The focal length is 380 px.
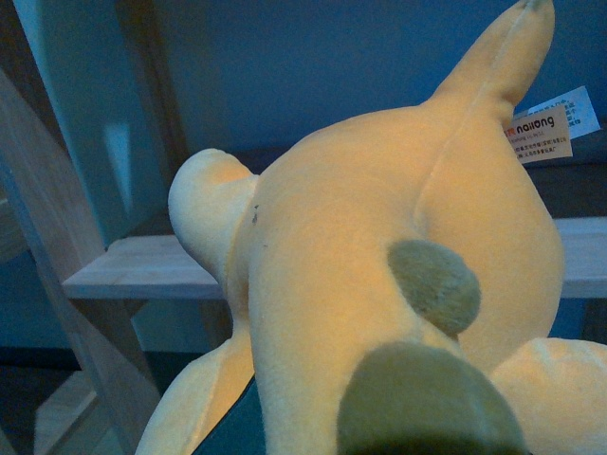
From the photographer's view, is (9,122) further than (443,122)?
Yes

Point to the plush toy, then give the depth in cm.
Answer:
[360,257], 6.9 cm

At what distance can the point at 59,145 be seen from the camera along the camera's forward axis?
1.314 feet

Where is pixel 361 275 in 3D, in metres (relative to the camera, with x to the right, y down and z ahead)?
(0.010, 0.008, 0.067)

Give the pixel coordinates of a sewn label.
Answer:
(542, 133)

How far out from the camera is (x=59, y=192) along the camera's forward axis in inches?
15.64

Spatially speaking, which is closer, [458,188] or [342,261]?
[342,261]

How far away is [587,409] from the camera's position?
0.101 m

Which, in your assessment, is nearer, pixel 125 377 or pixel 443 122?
pixel 443 122

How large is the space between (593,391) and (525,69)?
12.1 cm

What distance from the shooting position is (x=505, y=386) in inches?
4.33

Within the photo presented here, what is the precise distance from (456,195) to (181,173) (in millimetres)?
114

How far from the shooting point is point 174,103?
2.057 ft

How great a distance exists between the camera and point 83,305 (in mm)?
421

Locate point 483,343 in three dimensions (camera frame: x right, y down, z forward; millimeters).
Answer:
(53, 33, 111)

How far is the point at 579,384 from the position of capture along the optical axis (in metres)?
0.105

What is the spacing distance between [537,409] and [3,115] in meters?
0.449

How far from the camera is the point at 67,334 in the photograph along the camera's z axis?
428 millimetres
